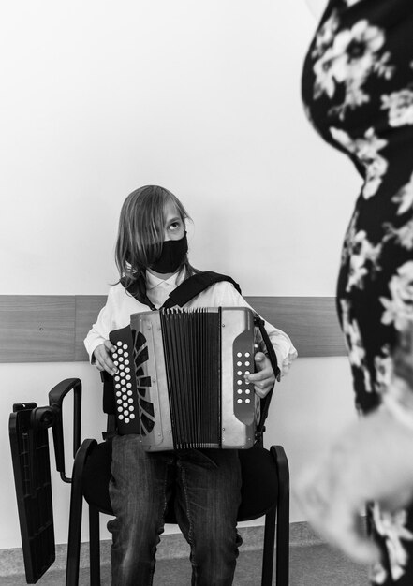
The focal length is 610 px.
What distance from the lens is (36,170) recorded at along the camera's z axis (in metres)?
2.01

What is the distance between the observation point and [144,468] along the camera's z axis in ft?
5.00

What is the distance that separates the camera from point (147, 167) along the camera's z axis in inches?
82.7

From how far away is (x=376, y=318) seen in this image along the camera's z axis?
51 centimetres

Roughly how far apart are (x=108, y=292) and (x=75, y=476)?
693 mm

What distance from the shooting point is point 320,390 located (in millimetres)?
2297

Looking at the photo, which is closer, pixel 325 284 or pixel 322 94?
pixel 322 94

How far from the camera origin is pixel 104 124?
2.06 m

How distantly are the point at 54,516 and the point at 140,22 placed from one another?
1.70 m

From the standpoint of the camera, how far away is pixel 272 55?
2.22 meters

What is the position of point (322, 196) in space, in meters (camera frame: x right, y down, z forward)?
(0.44, -0.37, 2.31)

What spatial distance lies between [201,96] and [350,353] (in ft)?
5.82

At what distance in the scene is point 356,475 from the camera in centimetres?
42

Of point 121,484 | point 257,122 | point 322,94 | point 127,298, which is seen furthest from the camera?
point 257,122

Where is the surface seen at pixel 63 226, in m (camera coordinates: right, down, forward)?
(-0.48, -0.23, 2.04)

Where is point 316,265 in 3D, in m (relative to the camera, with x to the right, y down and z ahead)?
(0.42, -0.11, 2.30)

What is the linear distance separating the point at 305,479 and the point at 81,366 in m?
1.69

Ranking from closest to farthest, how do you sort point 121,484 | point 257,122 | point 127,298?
point 121,484 → point 127,298 → point 257,122

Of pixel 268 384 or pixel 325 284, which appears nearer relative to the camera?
pixel 268 384

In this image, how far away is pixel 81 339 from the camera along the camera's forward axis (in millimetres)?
2049

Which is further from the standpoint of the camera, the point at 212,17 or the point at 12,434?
the point at 212,17

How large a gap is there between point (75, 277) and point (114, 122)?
549 millimetres

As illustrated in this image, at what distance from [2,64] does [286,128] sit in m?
1.01
